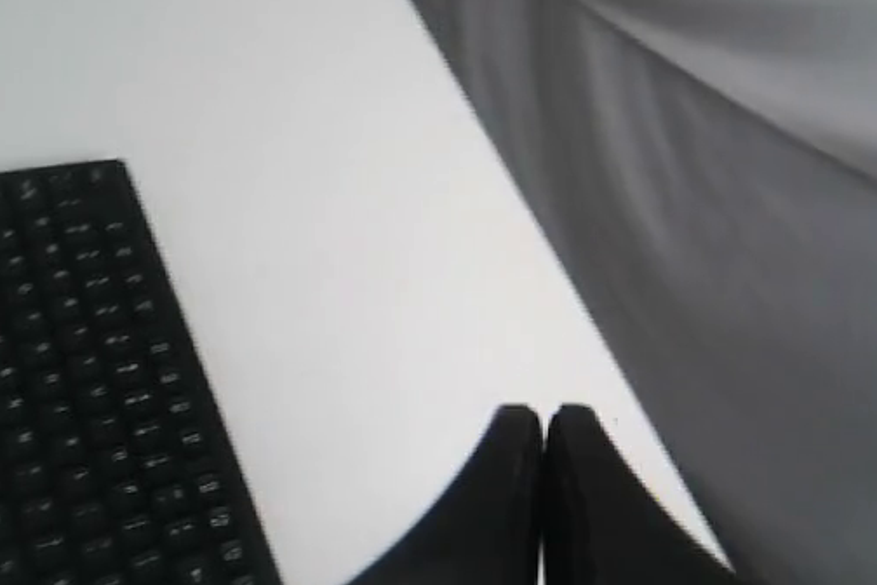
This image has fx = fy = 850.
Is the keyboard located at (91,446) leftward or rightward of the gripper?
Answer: Left
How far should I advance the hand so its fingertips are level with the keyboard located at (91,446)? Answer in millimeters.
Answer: 290 mm
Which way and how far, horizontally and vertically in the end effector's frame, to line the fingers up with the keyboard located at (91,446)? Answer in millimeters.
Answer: Left by 227 mm / down by 168 mm
